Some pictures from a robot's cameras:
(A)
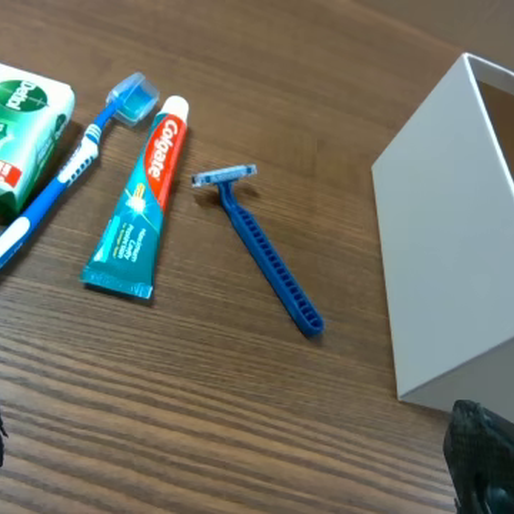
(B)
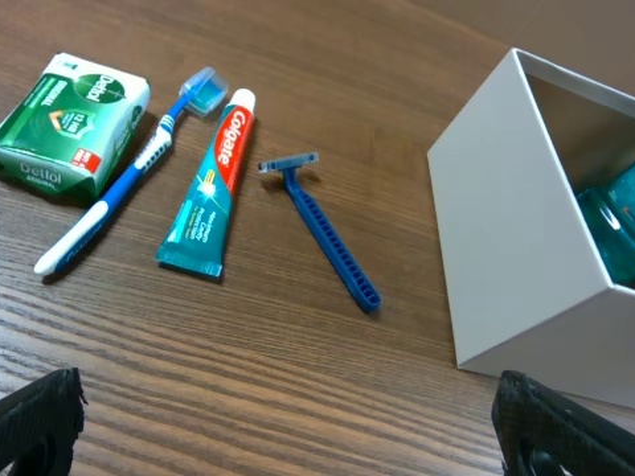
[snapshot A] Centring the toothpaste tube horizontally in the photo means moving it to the right.
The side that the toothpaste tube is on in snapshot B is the left.
